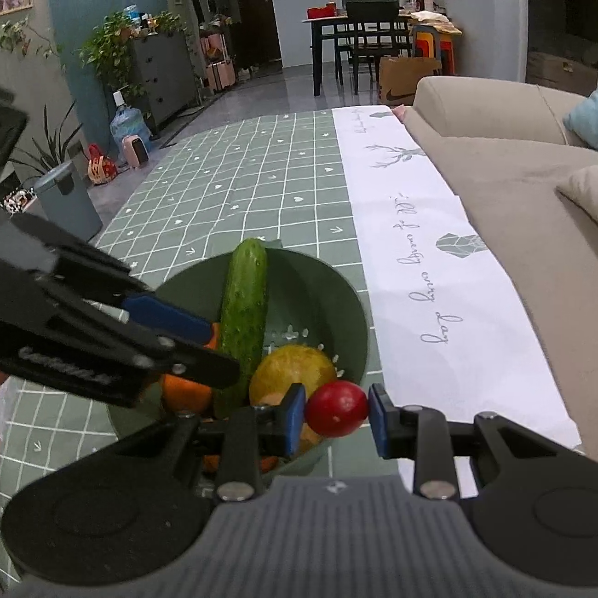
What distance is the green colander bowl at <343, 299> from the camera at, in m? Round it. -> 0.25 metres
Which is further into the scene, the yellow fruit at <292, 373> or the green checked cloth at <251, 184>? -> the green checked cloth
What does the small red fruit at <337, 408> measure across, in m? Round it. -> 0.03 metres
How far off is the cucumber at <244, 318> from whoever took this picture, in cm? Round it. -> 25 centimetres
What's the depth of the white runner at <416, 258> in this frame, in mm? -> 376 millimetres
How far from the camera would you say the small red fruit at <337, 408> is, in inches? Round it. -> 5 inches
